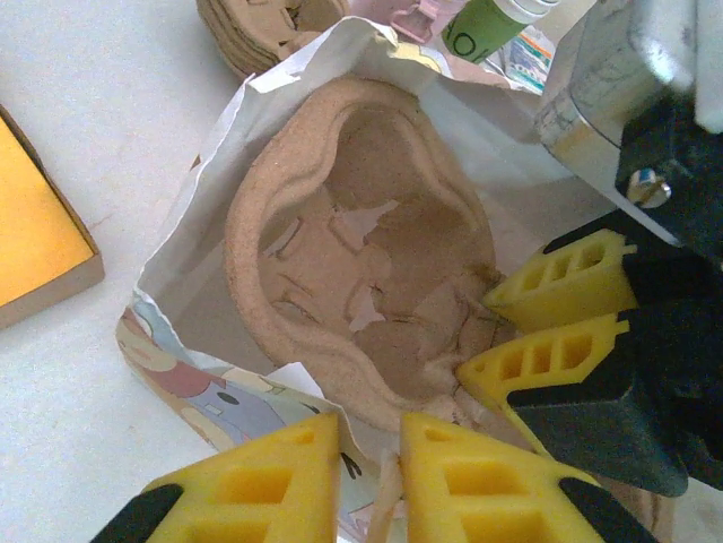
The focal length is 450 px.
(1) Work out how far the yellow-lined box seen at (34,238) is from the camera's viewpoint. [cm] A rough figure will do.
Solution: 27 cm from the camera.
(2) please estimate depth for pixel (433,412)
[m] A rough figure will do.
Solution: Estimated at 0.14 m.
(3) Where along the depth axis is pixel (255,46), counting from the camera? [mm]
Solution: Its depth is about 323 mm.
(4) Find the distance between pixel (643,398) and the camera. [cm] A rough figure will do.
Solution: Estimated at 10 cm.
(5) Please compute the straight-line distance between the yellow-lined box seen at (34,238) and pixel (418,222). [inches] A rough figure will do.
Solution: It comes to 10 in.
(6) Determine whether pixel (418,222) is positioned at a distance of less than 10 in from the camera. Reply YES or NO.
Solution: YES
